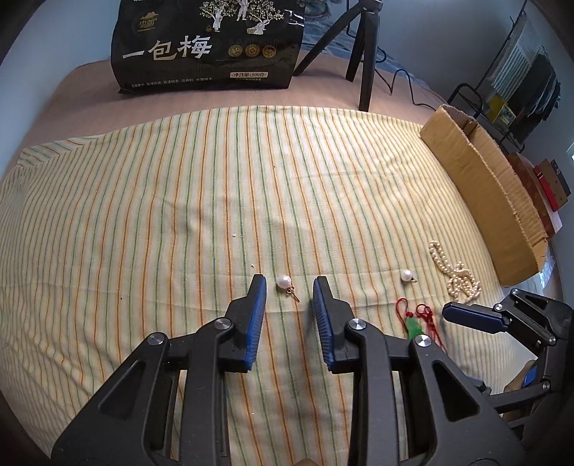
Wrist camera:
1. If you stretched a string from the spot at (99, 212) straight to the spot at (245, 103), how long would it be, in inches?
Close to 7.2 in.
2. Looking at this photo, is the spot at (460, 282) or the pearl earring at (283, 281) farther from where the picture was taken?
The spot at (460, 282).
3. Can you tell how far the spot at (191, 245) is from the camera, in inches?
It's roughly 5.1 in from the lens.
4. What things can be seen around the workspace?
Small pearl pieces, a beaded strand, a red cord, a cardboard box, a black bag, tripod legs and black grippers.
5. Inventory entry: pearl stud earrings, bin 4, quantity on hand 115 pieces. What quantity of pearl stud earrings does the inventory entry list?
115 pieces
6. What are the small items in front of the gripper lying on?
They are lying on a cream cloth with thin orange and green stripes.
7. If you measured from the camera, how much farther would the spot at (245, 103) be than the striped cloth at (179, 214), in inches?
It's 3.1 in deeper.
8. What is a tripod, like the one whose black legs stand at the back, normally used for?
It is used to hold a camera or other device steady.
